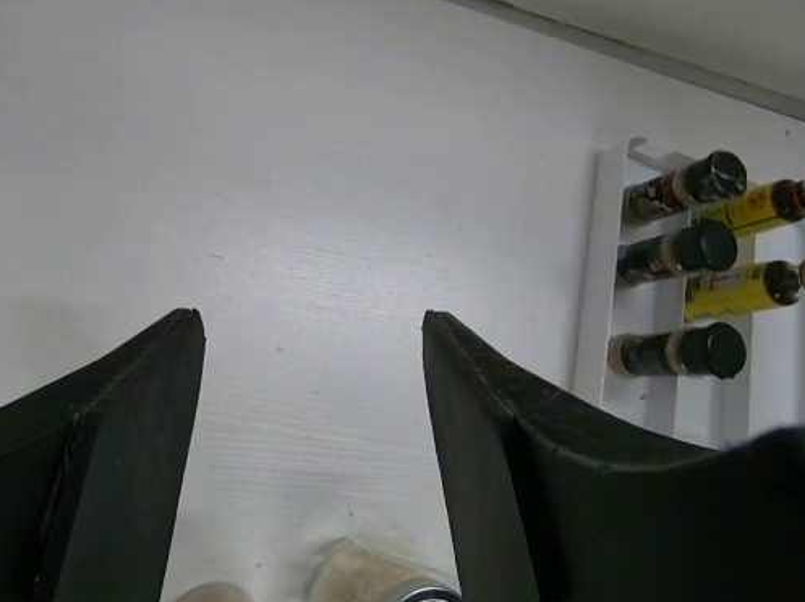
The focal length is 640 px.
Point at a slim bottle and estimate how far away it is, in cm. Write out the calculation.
Location: (783, 203)
Endpoints: (775, 183), (787, 224)
Span in pixels = sqrt((787 - 775)^2 + (224 - 183)^2) = 43 px
True span: about 3.4 cm
Distance = focal length * true span / span in pixels = 640 * 3.4 / 43 = 50.6 cm
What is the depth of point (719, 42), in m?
0.629
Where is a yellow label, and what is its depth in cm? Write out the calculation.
Location: (726, 293)
Endpoints: (686, 302), (765, 286)
Span in pixels = sqrt((765 - 686)^2 + (302 - 286)^2) = 81 px
True span: about 6.7 cm
Distance = focal length * true span / span in pixels = 640 * 6.7 / 81 = 52.9 cm
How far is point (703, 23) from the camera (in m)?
0.601
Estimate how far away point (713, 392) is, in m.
0.576
